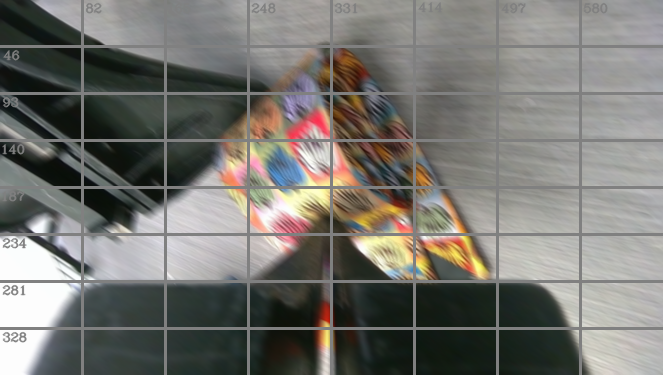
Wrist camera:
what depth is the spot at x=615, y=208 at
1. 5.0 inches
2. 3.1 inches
1.
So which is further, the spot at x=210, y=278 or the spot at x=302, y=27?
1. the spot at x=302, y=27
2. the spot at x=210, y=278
2.
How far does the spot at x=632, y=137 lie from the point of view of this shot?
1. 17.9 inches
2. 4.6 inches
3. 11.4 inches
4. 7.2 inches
2.
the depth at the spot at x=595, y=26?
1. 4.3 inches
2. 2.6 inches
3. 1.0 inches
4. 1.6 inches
1.
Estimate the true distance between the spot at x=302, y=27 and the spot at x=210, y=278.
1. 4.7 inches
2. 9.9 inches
2.
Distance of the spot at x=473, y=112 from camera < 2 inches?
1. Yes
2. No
2.
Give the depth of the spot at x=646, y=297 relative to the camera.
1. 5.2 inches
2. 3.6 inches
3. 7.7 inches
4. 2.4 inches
1.
